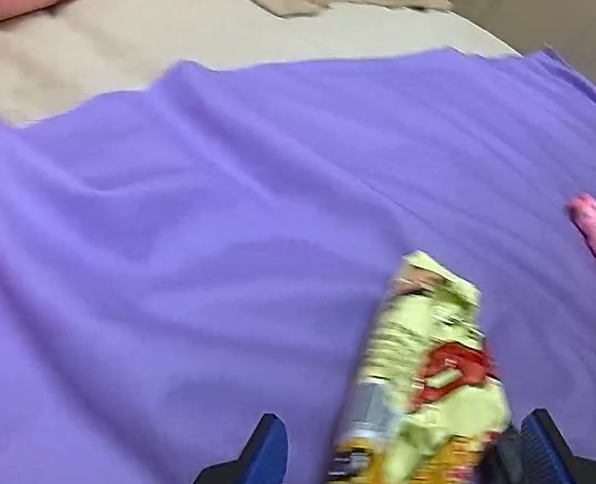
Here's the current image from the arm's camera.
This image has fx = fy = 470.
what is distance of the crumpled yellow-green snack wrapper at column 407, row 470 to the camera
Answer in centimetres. 11.2 cm
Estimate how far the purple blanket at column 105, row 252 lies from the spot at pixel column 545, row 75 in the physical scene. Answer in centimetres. 73.6 cm
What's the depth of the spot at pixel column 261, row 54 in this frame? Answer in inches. 15.0 in
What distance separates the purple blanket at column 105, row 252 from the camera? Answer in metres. 0.172 m
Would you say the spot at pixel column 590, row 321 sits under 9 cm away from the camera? no
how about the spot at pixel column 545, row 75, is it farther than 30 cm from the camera yes
